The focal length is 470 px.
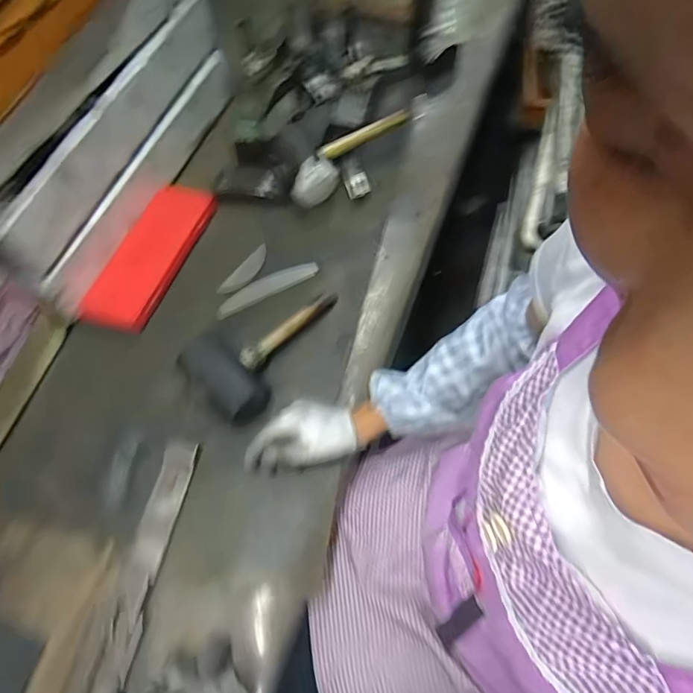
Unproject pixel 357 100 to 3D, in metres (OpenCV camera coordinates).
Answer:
(0.019, -0.441, 0.847)

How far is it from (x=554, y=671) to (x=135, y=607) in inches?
17.52

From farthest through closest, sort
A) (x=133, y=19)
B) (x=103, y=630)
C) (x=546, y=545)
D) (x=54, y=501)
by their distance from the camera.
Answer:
1. (x=133, y=19)
2. (x=54, y=501)
3. (x=103, y=630)
4. (x=546, y=545)

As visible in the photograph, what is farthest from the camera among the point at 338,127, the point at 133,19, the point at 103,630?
the point at 338,127

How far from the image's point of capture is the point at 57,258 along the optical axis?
0.655 meters

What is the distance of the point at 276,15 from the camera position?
1.100m

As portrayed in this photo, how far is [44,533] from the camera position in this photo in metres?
0.574

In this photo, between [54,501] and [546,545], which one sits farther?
[54,501]

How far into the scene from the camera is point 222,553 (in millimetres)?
554

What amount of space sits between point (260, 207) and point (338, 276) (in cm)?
18.9

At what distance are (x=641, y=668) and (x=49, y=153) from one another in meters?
0.787

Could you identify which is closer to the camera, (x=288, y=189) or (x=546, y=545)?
(x=546, y=545)

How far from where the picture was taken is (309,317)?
0.674m

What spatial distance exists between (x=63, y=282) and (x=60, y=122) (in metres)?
0.214

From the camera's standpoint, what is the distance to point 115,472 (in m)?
0.619

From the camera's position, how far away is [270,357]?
660 mm

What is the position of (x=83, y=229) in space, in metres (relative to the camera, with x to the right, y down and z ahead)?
(-0.383, -0.171, 0.689)

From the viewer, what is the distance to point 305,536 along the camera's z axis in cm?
56.8

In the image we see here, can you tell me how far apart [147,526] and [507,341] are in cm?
45.7

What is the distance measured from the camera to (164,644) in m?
0.501

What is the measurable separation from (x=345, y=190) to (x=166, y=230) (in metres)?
0.300

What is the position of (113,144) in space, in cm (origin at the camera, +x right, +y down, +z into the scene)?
(-35.3, -30.6, 71.7)

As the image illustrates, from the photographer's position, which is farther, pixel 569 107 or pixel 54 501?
pixel 569 107
